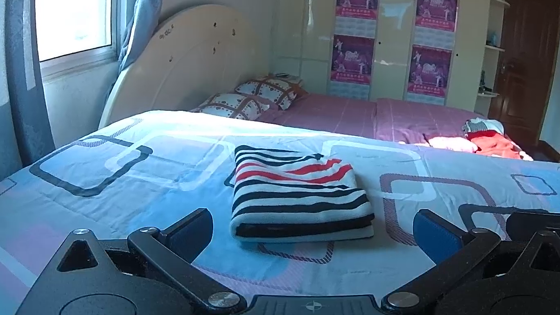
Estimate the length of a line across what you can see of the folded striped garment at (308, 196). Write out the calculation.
Physical size ≈ 22.7 cm
Edges: (233, 193), (369, 200)
Size in the image = √((369 - 233)² + (200 - 193)²) = 136 px
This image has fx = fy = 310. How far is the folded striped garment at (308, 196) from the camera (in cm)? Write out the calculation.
Depth = focal length × physical size / size in the image = 310 × 22.7 / 136 = 51.7 cm
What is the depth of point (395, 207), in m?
0.575
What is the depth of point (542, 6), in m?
2.634
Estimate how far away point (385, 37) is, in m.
2.759
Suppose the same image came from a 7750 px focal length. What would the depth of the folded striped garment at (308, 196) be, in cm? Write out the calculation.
Depth = focal length × physical size / size in the image = 7750 × 22.7 / 136 = 1293.6 cm
